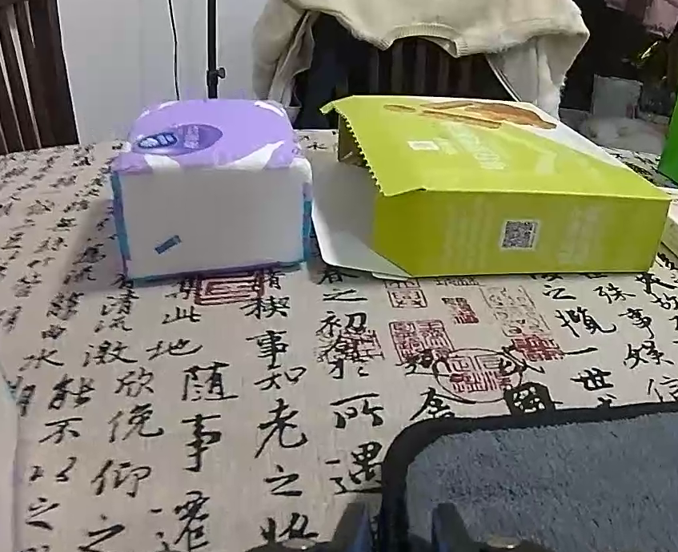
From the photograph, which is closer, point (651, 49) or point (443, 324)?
point (443, 324)

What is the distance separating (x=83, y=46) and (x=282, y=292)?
1059mm

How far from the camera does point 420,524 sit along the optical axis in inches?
6.54

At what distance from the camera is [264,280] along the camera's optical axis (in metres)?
0.314

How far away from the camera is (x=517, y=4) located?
45.85 inches

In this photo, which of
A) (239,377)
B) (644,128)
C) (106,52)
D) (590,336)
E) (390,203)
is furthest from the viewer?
(644,128)

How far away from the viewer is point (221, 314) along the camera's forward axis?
0.940 feet

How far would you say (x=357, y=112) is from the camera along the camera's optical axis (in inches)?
16.28

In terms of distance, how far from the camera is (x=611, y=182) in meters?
0.323

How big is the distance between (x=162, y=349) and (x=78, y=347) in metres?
0.044

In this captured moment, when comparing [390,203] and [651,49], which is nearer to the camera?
[390,203]

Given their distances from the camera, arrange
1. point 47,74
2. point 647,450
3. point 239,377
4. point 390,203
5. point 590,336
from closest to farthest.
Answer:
point 647,450 → point 239,377 → point 590,336 → point 390,203 → point 47,74

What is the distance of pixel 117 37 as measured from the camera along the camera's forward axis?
4.127 ft

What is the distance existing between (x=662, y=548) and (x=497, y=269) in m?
0.187

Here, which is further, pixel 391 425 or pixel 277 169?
pixel 277 169

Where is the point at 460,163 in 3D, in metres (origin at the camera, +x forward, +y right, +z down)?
(0.323, 0.066, -0.064)

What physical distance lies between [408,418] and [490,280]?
124mm

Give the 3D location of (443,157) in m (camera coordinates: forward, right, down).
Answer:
(0.330, 0.058, -0.068)

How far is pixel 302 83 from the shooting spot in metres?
1.225

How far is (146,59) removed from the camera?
1413 mm

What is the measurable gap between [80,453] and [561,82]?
135.4cm

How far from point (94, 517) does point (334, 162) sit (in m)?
0.348

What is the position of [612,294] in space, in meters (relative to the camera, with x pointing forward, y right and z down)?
(0.317, 0.156, 0.007)
